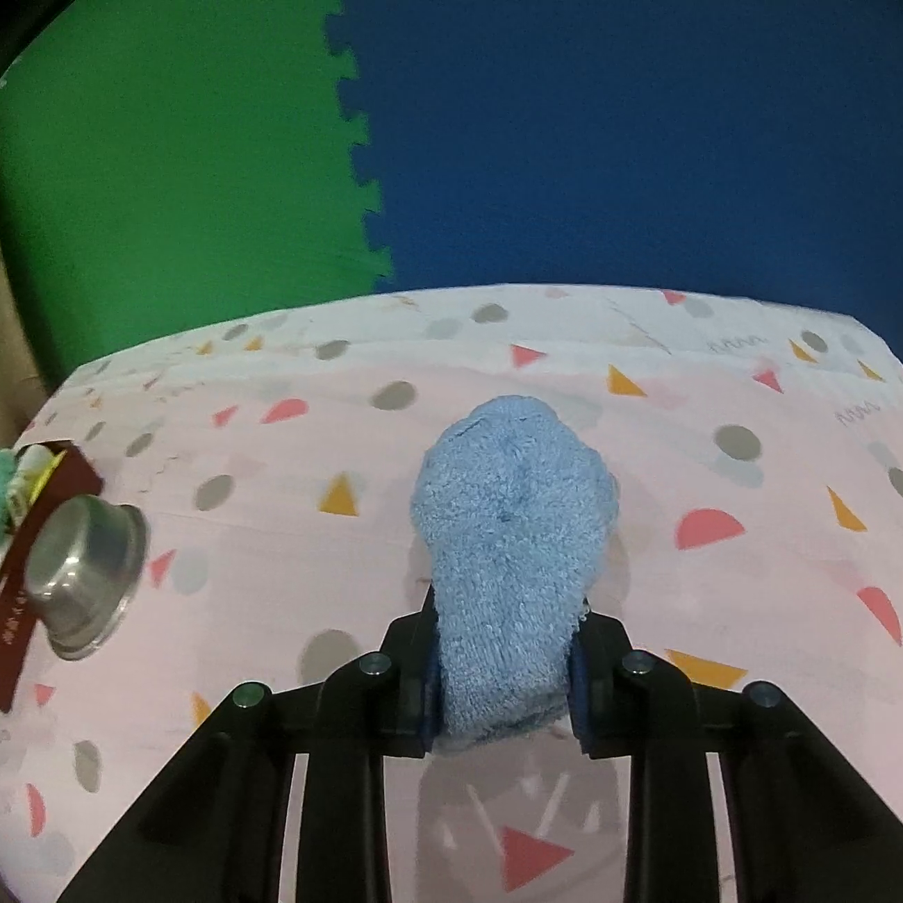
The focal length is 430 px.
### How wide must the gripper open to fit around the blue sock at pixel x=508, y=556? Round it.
Around 4 cm.

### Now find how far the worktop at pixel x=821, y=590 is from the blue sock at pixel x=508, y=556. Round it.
Around 17 cm.

